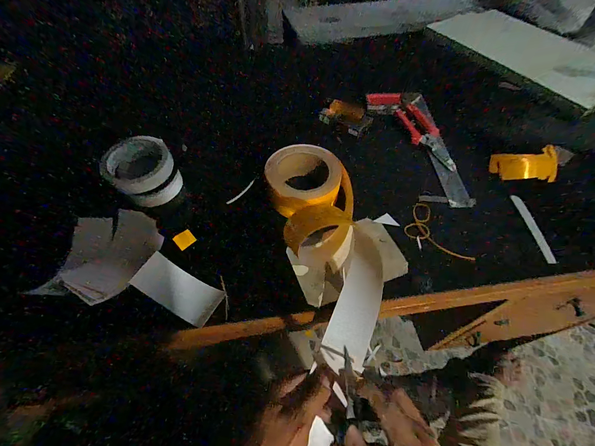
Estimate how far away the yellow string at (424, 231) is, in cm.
43.1
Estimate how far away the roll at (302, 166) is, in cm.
44.8
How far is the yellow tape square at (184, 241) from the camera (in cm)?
42.4
